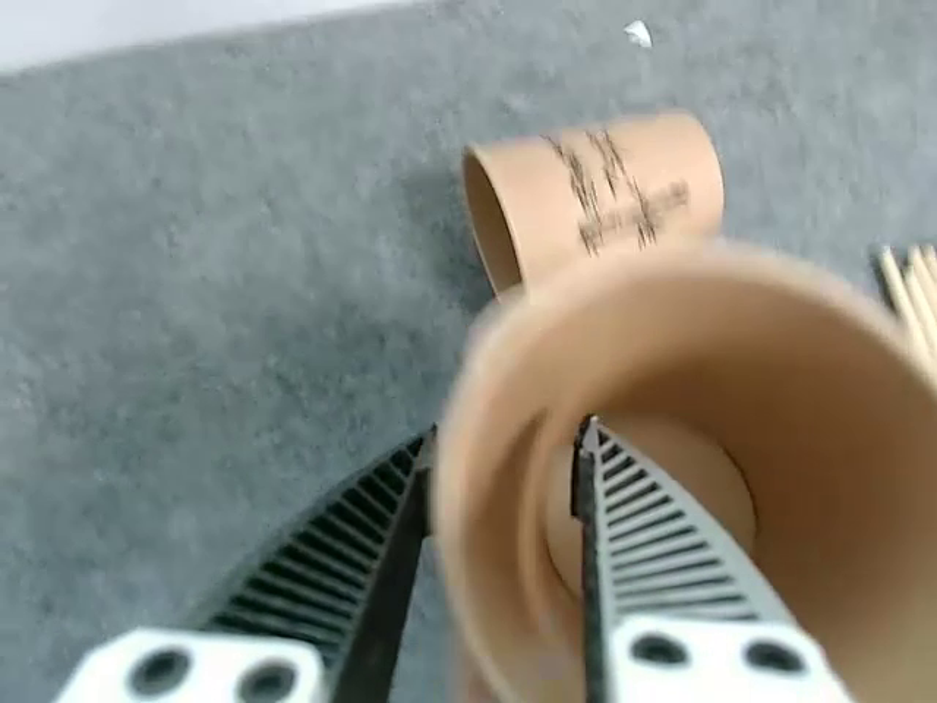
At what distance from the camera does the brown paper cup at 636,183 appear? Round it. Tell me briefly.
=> 25 cm, roughly.
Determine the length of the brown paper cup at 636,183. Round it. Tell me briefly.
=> Estimated 10 cm.
